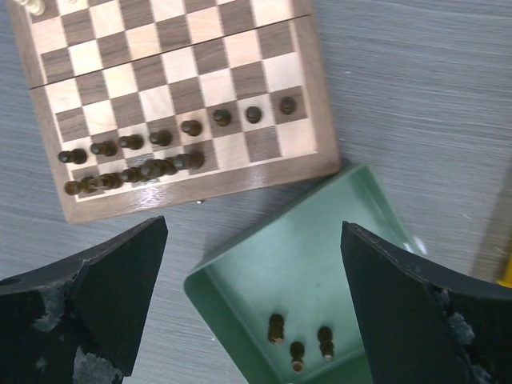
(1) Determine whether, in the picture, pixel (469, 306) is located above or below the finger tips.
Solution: below
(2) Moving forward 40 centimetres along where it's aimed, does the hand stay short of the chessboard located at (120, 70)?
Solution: no
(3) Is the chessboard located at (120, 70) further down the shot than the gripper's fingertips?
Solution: no
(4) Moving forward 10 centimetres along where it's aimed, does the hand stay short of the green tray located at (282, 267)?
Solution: no
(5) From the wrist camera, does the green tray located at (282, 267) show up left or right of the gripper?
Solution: right
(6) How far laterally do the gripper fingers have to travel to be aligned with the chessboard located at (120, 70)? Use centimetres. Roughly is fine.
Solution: left by 13 centimetres
